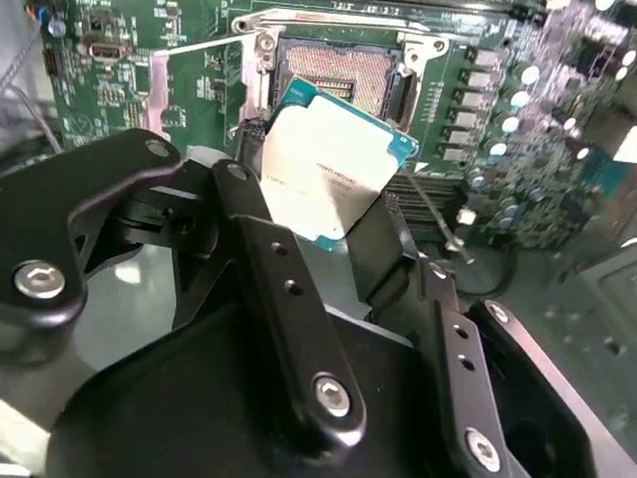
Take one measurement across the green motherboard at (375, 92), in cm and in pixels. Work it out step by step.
True size ≈ 28.5 cm
Edges: (54, 92), (613, 92)
Apparent size = 613 - 54 = 559 px
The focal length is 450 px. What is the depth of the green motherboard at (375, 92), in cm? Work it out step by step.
Distance from the camera = focal length × true size / apparent size = 450 × 28.5 / 559 = 22.9 cm
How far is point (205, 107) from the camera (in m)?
0.231
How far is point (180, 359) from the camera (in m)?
0.066
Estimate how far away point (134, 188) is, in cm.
9.5
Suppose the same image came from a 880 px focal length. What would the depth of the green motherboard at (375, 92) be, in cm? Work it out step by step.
Distance from the camera = focal length × true size / apparent size = 880 × 28.5 / 559 = 44.9 cm
